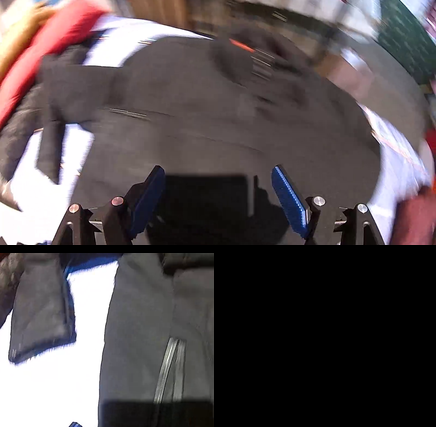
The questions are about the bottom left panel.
How long would a straight line from the bright white covering located at 40,384 to the spot at pixel 152,380 be (cm)? Just the number.

16.3

How long would a straight line from the spot at pixel 201,347 to the spot at pixel 83,276 be (cm)? Just the number.

22.5

How long would a straight line from the spot at pixel 93,371 to the spot at pixel 15,347 be (cm)? Just the number.

12.4

How long would a straight line from the spot at pixel 173,377 to the spot at pixel 130,299 be (cm)? Just the number.

9.9

What's nearer the camera in this picture, the spot at pixel 130,299 or the spot at pixel 15,347?

spot at pixel 130,299

the depth at the bright white covering located at 40,384 (cm)? Just the number.

23.3

